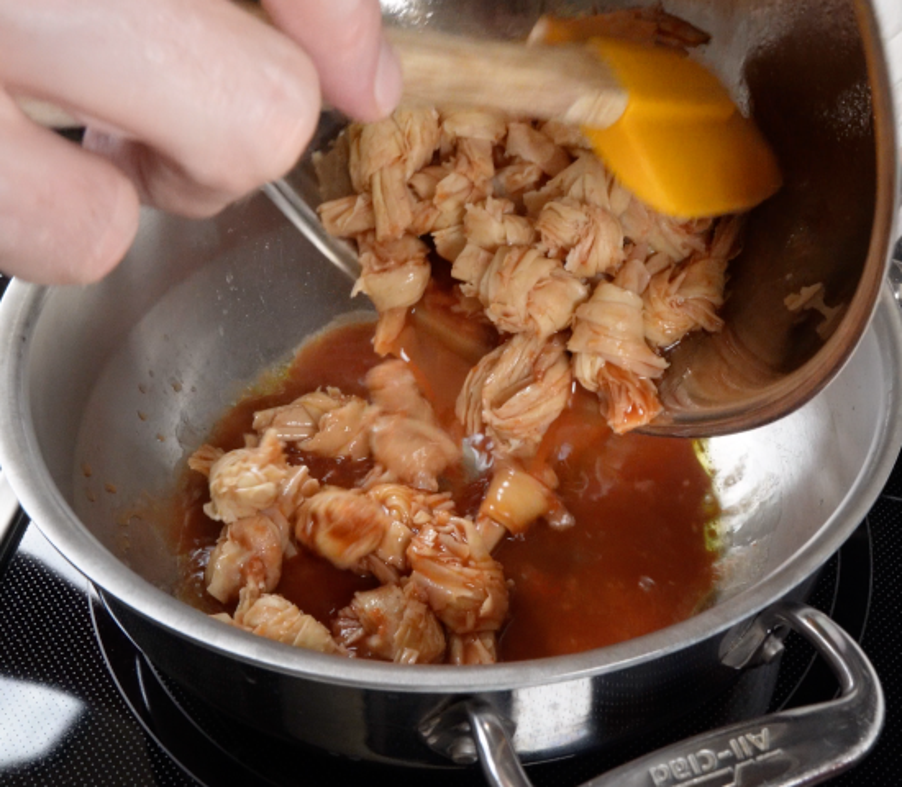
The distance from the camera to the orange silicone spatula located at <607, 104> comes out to 12.1 in.
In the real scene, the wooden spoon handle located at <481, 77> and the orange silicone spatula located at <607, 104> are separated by 1.7 in, point to point.
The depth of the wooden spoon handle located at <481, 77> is 10.9 in.
